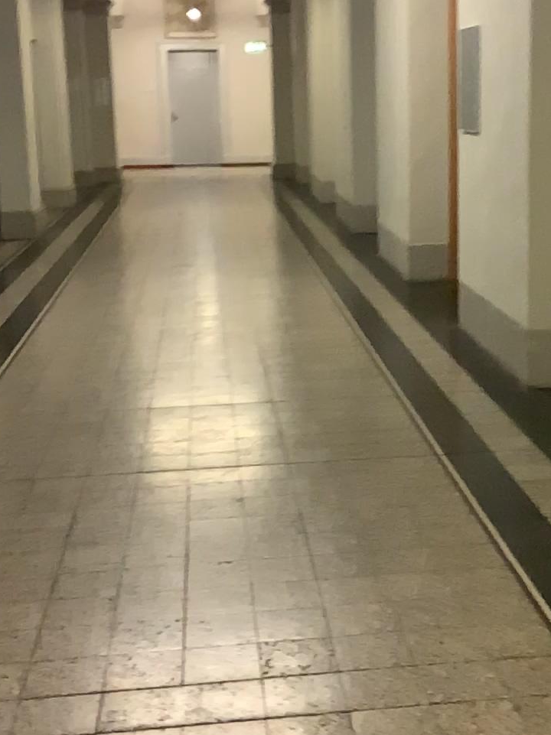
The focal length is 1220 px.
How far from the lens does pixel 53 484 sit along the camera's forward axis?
4.72 meters

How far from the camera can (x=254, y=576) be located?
3.81 meters

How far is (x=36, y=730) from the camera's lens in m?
2.96

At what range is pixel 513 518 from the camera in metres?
4.21

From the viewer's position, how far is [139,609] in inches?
141

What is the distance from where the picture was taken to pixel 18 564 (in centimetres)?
396

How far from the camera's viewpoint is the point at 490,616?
3468 millimetres
